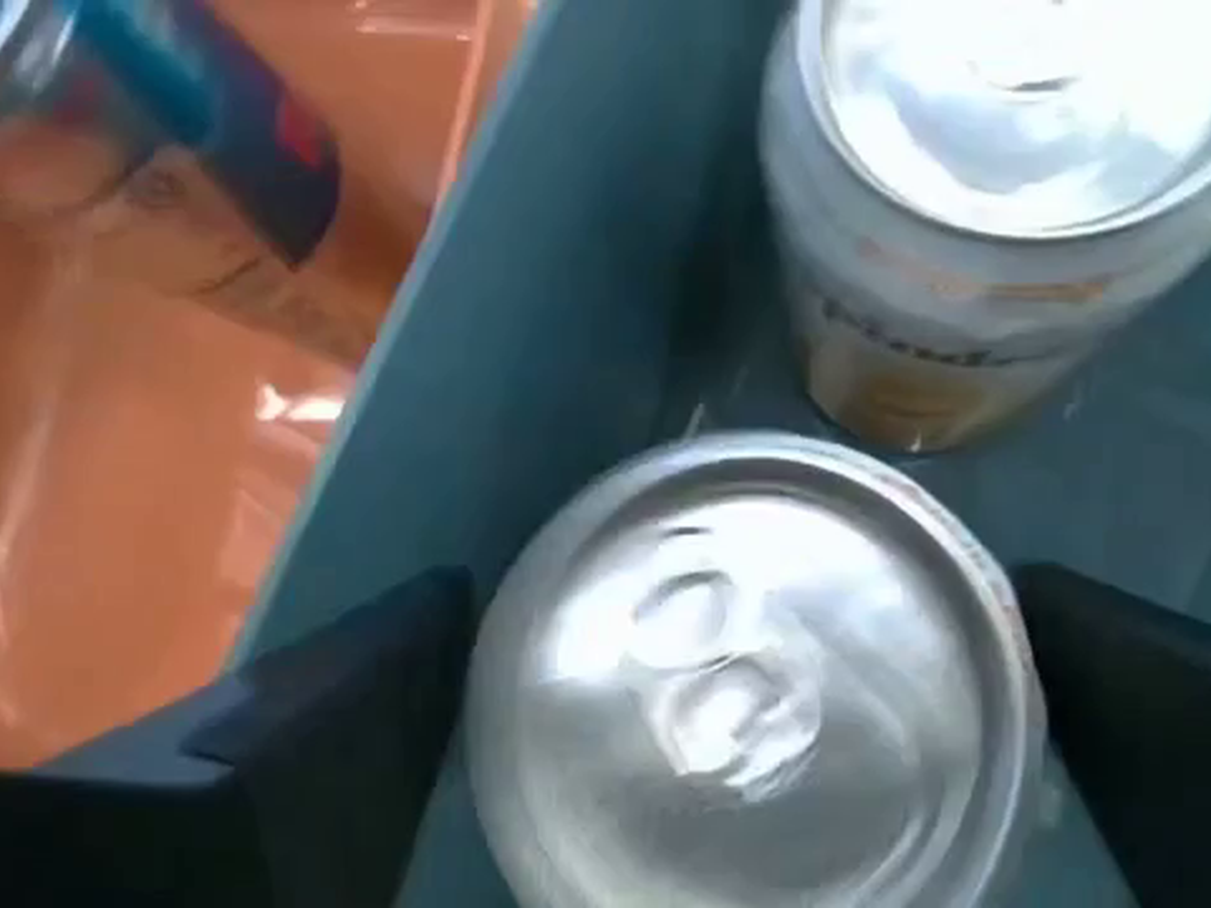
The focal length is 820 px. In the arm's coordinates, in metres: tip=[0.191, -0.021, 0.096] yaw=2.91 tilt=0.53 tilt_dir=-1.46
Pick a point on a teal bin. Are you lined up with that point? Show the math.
Teal bin: pixel (611, 281)
Where the gripper would land: (753, 594)
Gap right in the image: about -0.030 m
Gap up in the image: about 0.057 m
Image right, in the arm's axes = (cos(yaw), sin(yaw)) = (cos(2.91), sin(2.91)) = (-0.973, 0.230)
Image up, in the arm's axes = (-sin(yaw), cos(yaw)) = (-0.230, -0.973)
Move = gap right * image right + gap up * image up = -0.030 * (-0.973, 0.230) + 0.057 * (-0.230, -0.973) = (0.016, -0.062) m
New position = tip + move = (0.191, -0.021) + (0.016, -0.062) = (0.207, -0.083) m
Distance to move = sqrt(0.016^2 + (-0.062)^2) = 0.064 m
Lined up (within 0.02 m)? 0.064 >= 0.02, so no
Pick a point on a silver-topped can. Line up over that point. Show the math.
Silver-topped can: pixel (748, 667)
Where the gripper would land: (753, 594)
Gap right in the image: about 0.001 m
Gap up in the image: about -0.008 m
Image right, in the arm's axes = (cos(yaw), sin(yaw)) = (cos(2.91), sin(2.91)) = (-0.973, 0.230)
Image up, in the arm's axes = (-sin(yaw), cos(yaw)) = (-0.230, -0.973)
Move = gap right * image right + gap up * image up = 0.001 * (-0.973, 0.230) + (-0.008) * (-0.230, -0.973) = (0.001, 0.008) m
New position = tip + move = (0.191, -0.021) + (0.001, 0.008) = (0.192, -0.013) m
Distance to move = sqrt(0.001^2 + 0.008^2) = 0.008 m
Lined up already (within 0.02 m)? 0.008 < 0.02, so yes
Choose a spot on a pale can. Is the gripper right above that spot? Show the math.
Pale can: pixel (1017, 240)
Where the gripper would land: (753, 594)
Gap right in the image: about 0.032 m
Gap up in the image: about 0.042 m
Image right, in the arm's axes = (cos(yaw), sin(yaw)) = (cos(2.91), sin(2.91)) = (-0.973, 0.230)
Image up, in the arm's axes = (-sin(yaw), cos(yaw)) = (-0.230, -0.973)
Move = gap right * image right + gap up * image up = 0.032 * (-0.973, 0.230) + 0.042 * (-0.230, -0.973) = (-0.041, -0.034) m
New position = tip + move = (0.191, -0.021) + (-0.041, -0.034) = (0.150, -0.055) m
Distance to move = sqrt((-0.041)^2 + (-0.034)^2) = 0.053 m
Lined up (within 0.02 m)? 0.053 >= 0.02, so no
